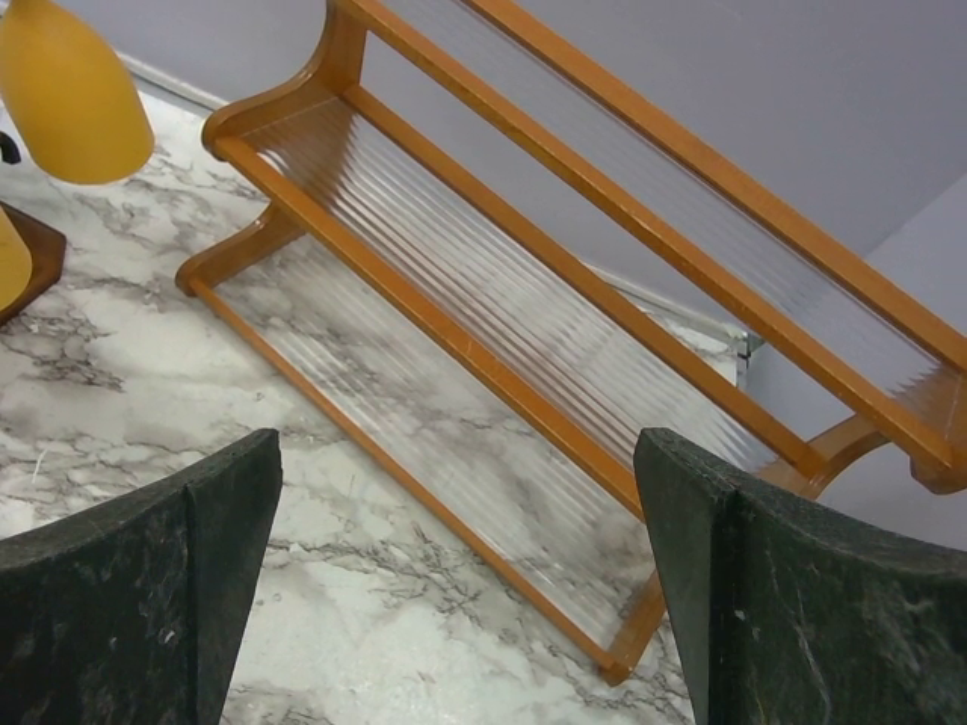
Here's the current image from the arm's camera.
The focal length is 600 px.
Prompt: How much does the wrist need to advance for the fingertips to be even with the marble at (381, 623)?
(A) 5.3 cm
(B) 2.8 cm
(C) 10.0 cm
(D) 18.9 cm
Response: (A)

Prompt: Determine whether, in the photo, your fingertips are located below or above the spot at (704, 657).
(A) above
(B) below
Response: (A)

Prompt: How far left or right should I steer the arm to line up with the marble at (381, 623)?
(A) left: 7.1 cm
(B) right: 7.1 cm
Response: (A)

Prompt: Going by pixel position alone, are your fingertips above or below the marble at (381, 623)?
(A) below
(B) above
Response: (B)

